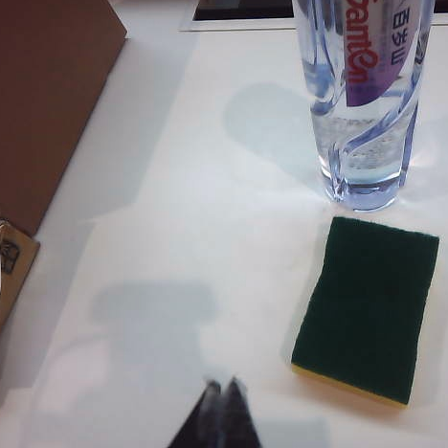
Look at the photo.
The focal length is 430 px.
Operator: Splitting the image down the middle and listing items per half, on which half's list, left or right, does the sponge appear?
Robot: right
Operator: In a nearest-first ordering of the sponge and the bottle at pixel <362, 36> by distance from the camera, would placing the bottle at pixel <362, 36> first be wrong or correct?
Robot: correct
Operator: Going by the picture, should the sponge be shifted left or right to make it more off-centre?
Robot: right
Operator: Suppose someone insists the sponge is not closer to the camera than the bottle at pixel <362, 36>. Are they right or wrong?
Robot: right
